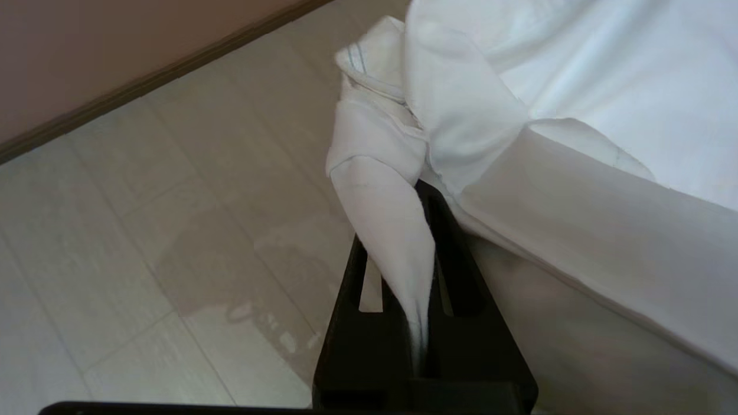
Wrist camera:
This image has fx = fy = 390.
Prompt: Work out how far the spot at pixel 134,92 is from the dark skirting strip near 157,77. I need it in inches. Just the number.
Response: 2.6

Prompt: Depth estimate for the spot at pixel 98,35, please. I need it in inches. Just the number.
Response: 30.1

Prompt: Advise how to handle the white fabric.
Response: Grip a fold firmly and lift slowly.

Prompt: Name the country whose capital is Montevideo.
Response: Montevideo is the capital of Uruguay.

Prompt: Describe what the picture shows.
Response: A black gripper holds a bunched fold of white fabric above a pale plank-patterned floor, with a pinkish wall in the corner.

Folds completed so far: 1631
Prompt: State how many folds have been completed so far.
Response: 1631 folds have been completed so far.

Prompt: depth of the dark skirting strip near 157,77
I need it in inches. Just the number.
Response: 36.5

